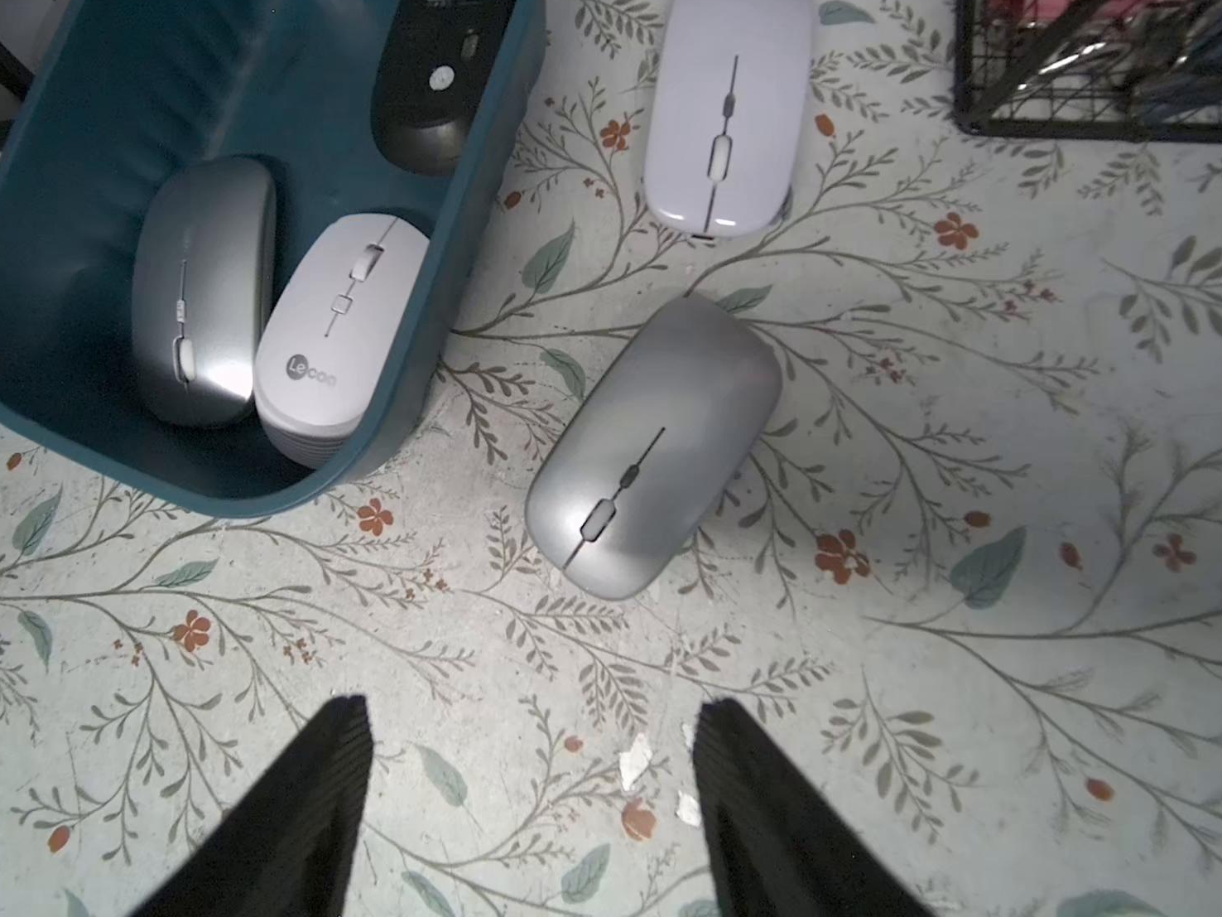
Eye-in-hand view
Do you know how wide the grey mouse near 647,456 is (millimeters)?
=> roughly 56 millimeters
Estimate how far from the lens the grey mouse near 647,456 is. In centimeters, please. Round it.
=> 20 centimeters or so.
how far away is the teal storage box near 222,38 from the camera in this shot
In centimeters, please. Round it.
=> About 25 centimeters from the camera.
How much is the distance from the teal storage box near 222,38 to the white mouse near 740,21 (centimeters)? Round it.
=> Somewhere around 22 centimeters.
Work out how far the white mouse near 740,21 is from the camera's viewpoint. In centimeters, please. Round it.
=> The white mouse near 740,21 sits about 22 centimeters away.
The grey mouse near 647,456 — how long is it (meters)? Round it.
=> About 0.11 meters.
